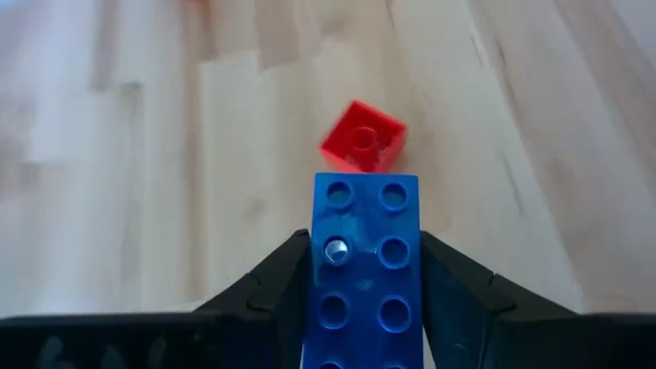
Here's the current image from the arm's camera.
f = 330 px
How far away from the viewer does the long blue block @ (366, 255) sit? Measure in mm. Just the number.
90
what is distance of the surface at (392, 52) to the camera
Measure in mm. Just the number.
198
How distant is the surface at (585, 80) from the small red block @ (361, 135)? Measure in mm. Just the number.
121
How far does the camera sit from the small red block @ (361, 135)? Measure in mm. Just the number.
163
Tell me the distance from the camera to the surface at (87, 194). Measure in mm. Just the number.
210
Estimate the distance from the camera to the surface at (568, 257). Measure in mm. Just the number.
147
